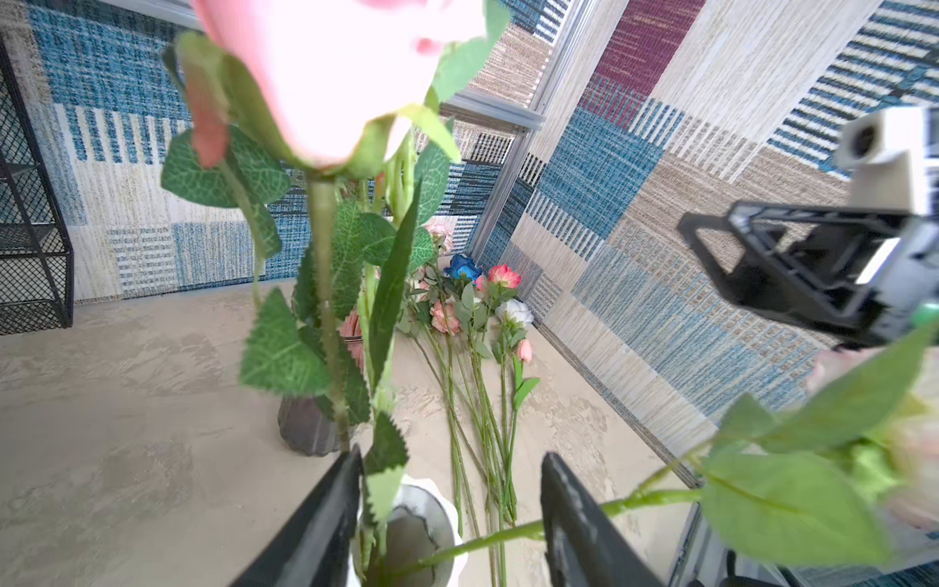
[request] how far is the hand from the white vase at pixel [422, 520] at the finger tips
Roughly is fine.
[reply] 15 cm
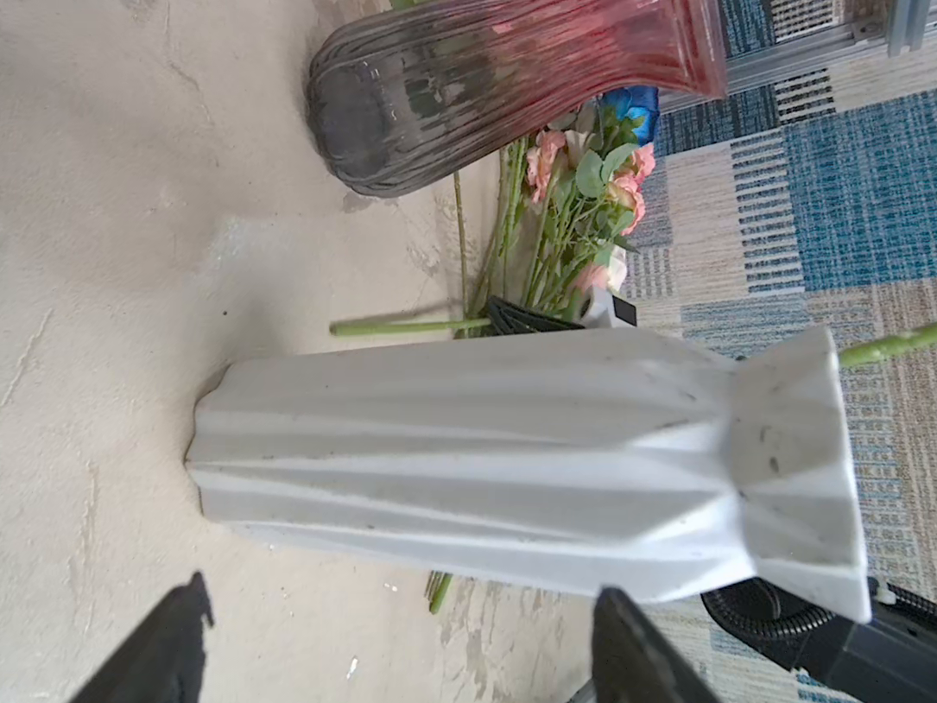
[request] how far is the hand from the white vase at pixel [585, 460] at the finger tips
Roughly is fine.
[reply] 9 cm
